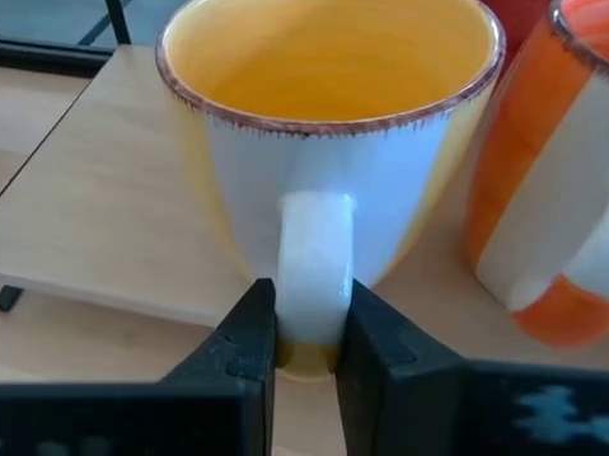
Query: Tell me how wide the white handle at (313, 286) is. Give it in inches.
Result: roughly 0.6 inches
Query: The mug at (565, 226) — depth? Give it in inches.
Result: Close to 4.3 inches.
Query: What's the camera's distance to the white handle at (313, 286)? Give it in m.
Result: Depth: 0.087 meters.
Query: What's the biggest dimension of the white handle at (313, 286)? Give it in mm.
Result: It comes to about 33 millimeters.
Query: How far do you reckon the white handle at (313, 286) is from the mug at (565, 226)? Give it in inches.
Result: Around 2.9 inches, point to point.
